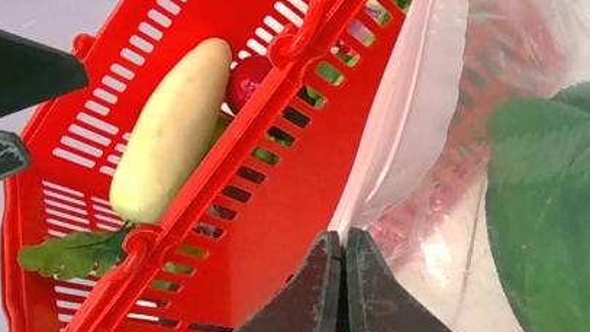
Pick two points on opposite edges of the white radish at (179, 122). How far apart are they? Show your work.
Real size ≈ 18.4 cm
Edges: (119, 214), (229, 48)
Size in the image = √((229 − 119)² + (214 − 48)²) = 199 px
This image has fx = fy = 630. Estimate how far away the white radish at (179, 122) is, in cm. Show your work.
Depth = focal length × real size ÷ size in the image = 630 × 18.4 ÷ 199 = 58.3 cm
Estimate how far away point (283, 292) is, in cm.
10.2
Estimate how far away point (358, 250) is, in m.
0.124
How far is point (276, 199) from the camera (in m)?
0.400
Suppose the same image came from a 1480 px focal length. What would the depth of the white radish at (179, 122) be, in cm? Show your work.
Depth = focal length × real size ÷ size in the image = 1480 × 18.4 ÷ 199 = 136.8 cm
